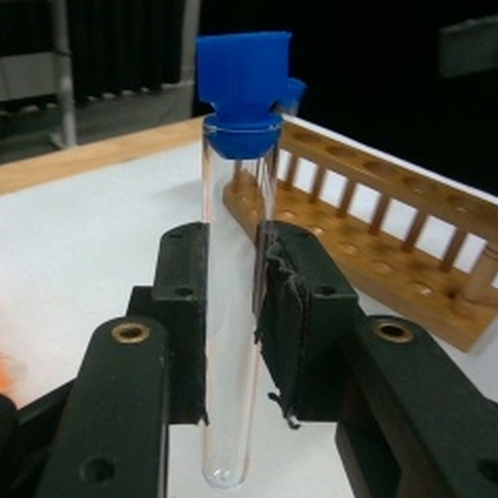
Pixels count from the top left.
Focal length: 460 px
Looking at the blue cap at pixel (242, 59), would the wooden rack at pixel (446, 297) have to come closer to the camera or go farther from it to end up there? -> closer
With respect to the wooden rack at pixel (446, 297), does the blue cap at pixel (242, 59) appear down or up in the frame? -> up
Which side of the blue cap at pixel (242, 59) is the wooden rack at pixel (446, 297) on in the image, left or right? -> right
Would the robot find the blue cap at pixel (242, 59) too wide for its fingers, which open to 0.95 inches? -> nope
